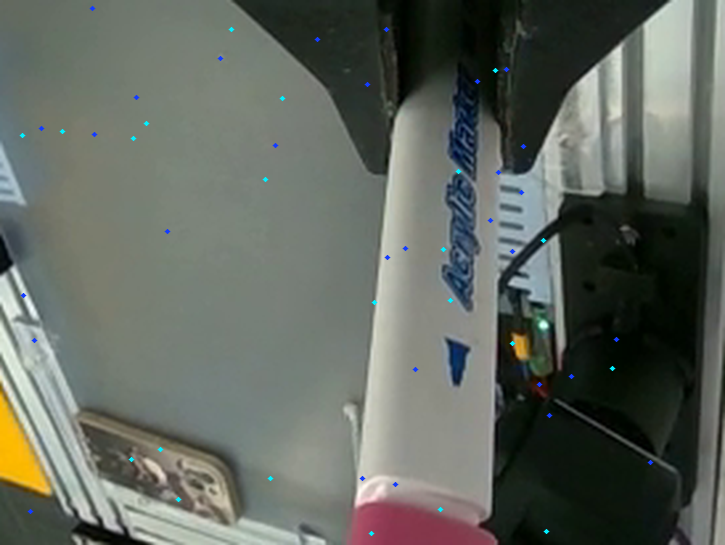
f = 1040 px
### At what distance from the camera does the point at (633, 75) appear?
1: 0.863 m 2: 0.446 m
2

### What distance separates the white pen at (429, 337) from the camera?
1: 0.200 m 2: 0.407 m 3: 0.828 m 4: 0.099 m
4

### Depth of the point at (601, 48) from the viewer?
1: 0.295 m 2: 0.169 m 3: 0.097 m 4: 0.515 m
3

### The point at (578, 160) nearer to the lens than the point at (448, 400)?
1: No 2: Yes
1

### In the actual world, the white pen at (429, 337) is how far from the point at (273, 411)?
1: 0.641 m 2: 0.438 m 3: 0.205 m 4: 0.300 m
1

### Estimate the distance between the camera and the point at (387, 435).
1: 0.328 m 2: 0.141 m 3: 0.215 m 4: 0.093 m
4

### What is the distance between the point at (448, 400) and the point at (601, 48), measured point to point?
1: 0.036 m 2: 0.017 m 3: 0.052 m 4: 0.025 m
1

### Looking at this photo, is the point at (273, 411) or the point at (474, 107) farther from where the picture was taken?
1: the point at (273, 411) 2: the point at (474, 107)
1

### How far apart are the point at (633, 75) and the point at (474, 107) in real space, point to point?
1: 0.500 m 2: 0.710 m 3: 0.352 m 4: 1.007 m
3

